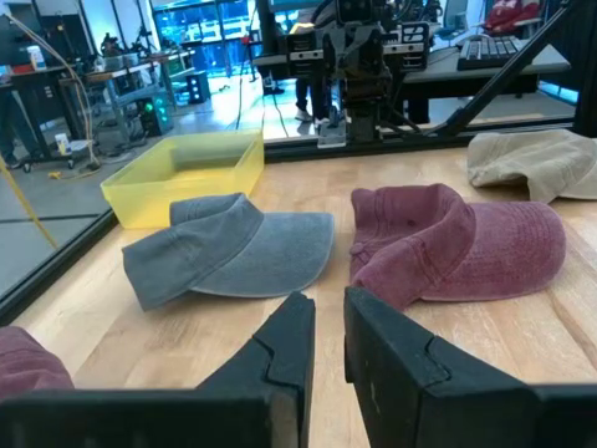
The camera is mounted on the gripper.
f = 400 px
From the viewpoint of this photo, the spot at pixel (302, 368) is 64 millimetres away.
Of the spot at pixel (72, 203) and the spot at pixel (447, 200), the one sitting further away is the spot at pixel (72, 203).
Measured in 3D, the distance from the spot at pixel (21, 81) to the spot at pixel (394, 141) is 4702 millimetres.
Looking through the camera, the spot at pixel (468, 367) is about 63 millimetres away.
Of the spot at pixel (21, 81) and the spot at pixel (394, 141), the lower depth value goes to the spot at pixel (394, 141).
In camera coordinates, the spot at pixel (435, 300) has a depth of 343 millimetres.
In the real scene, the spot at pixel (447, 200) and the spot at pixel (302, 368) are separated by 329 millimetres, point to point.
